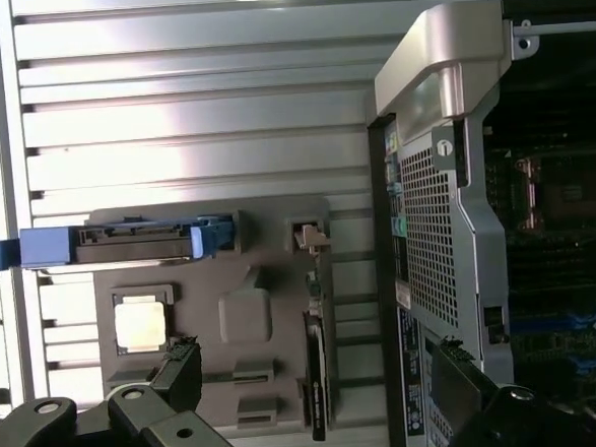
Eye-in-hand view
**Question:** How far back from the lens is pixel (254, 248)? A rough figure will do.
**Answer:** Approximately 37 cm.

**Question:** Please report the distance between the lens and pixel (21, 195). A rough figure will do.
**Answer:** Approximately 36 cm.

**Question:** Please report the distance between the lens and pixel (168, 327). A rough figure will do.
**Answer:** Approximately 35 cm.

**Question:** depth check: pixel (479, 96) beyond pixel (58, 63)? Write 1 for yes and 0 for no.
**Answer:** 0

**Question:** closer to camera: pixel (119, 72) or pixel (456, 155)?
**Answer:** Pixel (456, 155).

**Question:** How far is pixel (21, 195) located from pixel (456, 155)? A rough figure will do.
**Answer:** Approximately 37 cm.

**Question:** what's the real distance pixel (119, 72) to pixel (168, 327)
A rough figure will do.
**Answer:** Approximately 24 cm.

